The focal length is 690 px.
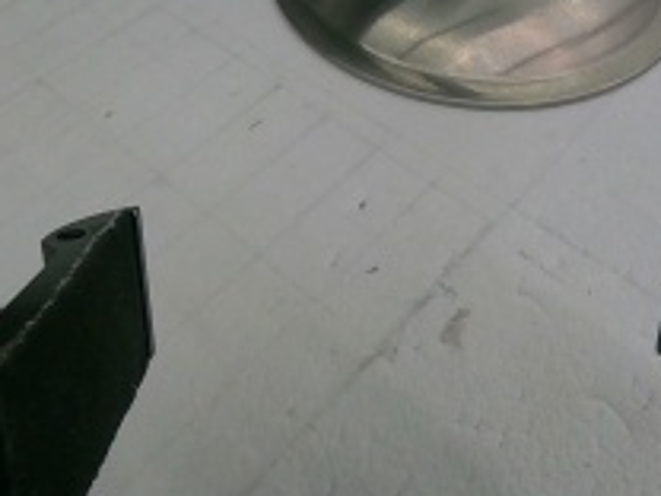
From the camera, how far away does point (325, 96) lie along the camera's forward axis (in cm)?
20.5

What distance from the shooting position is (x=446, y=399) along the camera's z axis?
0.501 ft

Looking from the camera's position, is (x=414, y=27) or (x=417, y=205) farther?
(x=414, y=27)

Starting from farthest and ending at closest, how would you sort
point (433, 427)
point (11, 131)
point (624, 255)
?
point (11, 131) > point (624, 255) > point (433, 427)

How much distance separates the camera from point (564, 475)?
14.3 centimetres

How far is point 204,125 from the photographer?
0.653 feet

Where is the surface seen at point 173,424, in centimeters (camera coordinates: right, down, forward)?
(-3.4, 3.8, 15.0)

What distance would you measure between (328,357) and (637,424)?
68 millimetres

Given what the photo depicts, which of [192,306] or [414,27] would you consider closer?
[192,306]

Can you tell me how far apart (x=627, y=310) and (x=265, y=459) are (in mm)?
91

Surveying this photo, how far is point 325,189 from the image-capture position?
0.609 feet

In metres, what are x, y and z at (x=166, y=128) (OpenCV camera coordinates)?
(-0.047, -0.035, 0.199)

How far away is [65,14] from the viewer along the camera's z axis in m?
0.228

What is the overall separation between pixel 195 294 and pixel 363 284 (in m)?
0.041

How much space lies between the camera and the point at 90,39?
221mm

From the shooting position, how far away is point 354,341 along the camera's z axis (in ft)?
0.528

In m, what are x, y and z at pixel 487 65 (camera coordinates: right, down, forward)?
(0.048, -0.056, 0.208)

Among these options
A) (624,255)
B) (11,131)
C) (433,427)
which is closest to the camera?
(433,427)

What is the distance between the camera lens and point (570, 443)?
5.77 inches

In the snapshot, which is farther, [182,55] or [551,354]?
[182,55]

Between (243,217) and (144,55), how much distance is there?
0.241 ft

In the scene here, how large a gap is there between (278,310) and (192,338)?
21mm

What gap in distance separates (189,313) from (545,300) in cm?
8.5
